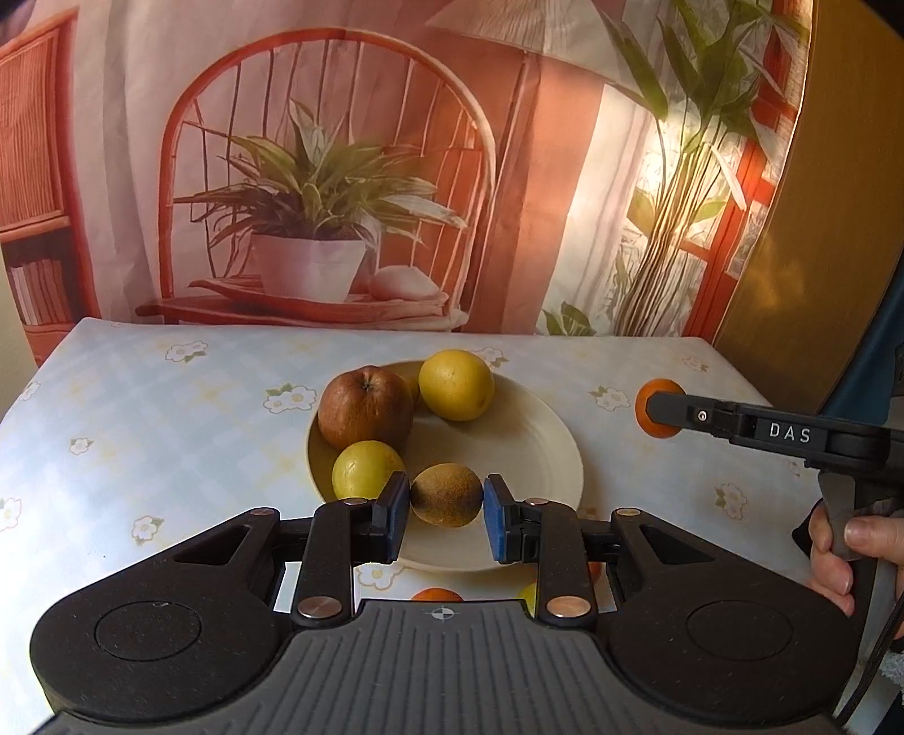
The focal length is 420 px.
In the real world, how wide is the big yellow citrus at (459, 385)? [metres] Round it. approx. 0.06 m
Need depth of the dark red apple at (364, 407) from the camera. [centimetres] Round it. approx. 27 cm
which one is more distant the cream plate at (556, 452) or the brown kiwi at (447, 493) the cream plate
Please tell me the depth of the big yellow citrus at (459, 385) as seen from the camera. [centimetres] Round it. approx. 31 cm
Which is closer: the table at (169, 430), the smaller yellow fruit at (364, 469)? the smaller yellow fruit
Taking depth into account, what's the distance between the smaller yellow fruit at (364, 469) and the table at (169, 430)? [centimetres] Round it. approx. 18 cm
